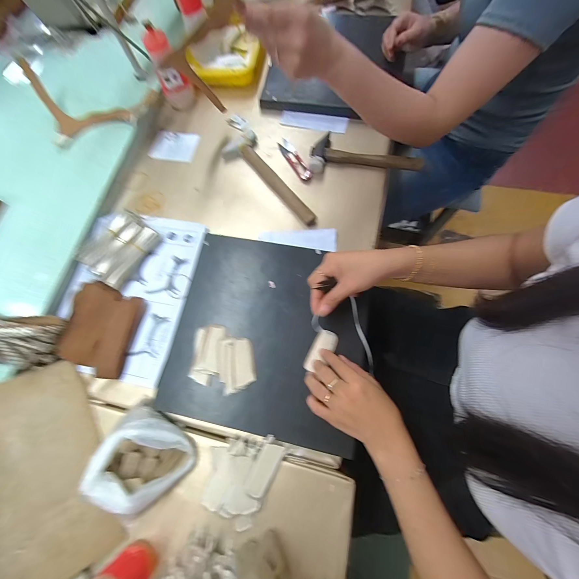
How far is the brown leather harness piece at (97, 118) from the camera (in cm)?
53.0
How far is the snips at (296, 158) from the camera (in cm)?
52.7
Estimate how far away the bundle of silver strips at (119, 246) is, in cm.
47.7
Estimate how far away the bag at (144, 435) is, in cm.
35.5
